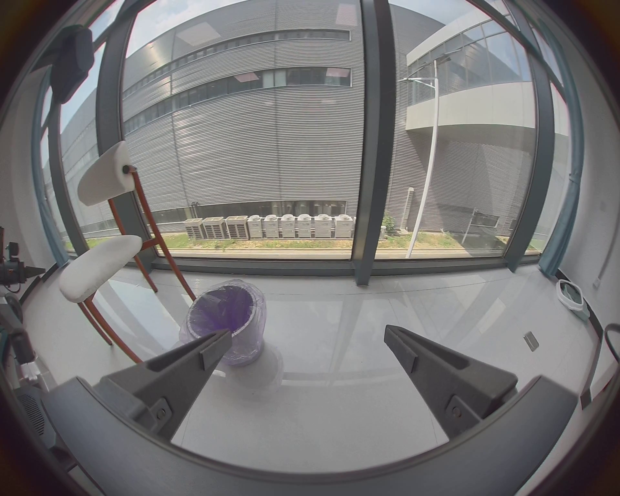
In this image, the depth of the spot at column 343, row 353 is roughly 0.56 meters.
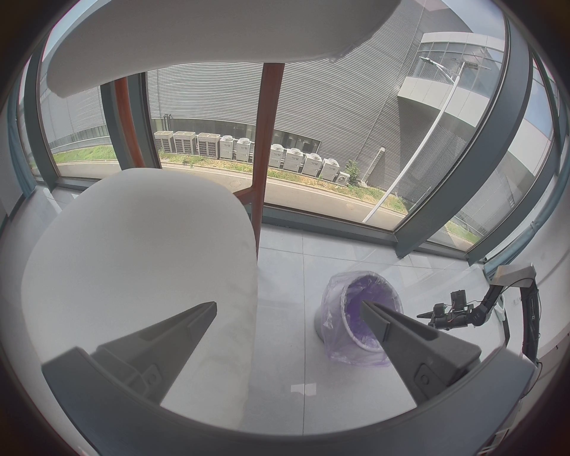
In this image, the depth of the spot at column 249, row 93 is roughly 0.39 meters.
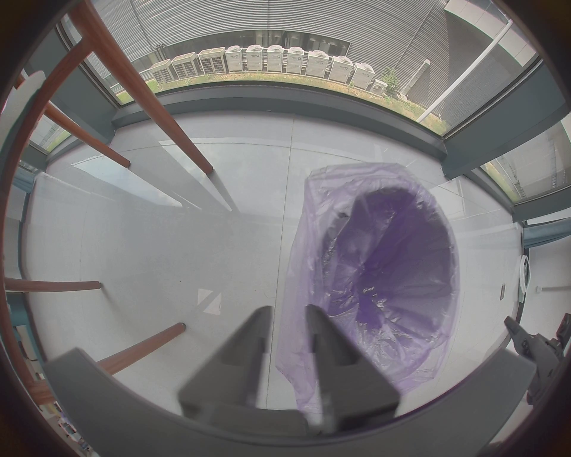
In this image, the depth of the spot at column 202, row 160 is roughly 0.31 meters.
